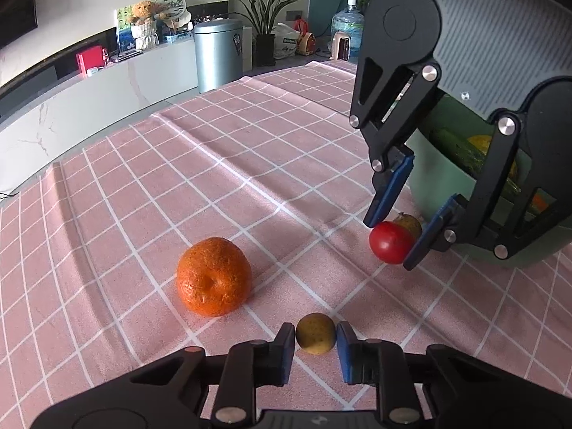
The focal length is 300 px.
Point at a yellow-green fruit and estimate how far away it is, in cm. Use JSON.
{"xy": [316, 329], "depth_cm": 15.6}
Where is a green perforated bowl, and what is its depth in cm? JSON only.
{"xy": [437, 179], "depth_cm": 19.1}
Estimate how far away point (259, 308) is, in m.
0.187
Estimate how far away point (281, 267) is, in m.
0.207
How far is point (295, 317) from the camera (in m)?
0.186
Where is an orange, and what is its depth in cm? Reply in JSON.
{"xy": [214, 270], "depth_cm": 15.7}
